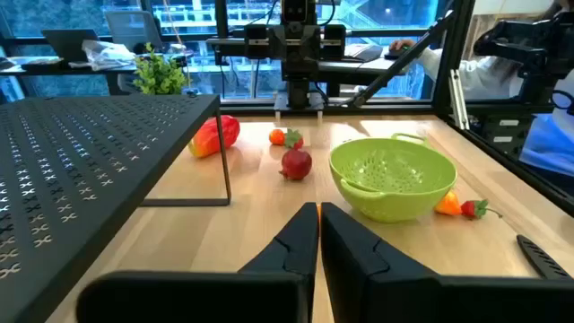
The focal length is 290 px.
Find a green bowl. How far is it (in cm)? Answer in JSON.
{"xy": [393, 175], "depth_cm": 39.1}
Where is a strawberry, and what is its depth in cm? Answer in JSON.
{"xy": [293, 138], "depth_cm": 56.1}
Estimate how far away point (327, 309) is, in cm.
26.1
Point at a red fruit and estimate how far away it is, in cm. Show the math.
Location: (296, 161)
Endpoints: (282, 162), (311, 166)
Apparent size = √((311 − 282)² + (166 − 162)²) = 29 px
Physical size ≈ 4.6 cm
Depth = focal length × physical size / apparent size = 290 × 4.6 / 29 = 46.0 cm
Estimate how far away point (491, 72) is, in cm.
80.6
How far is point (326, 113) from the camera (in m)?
0.75
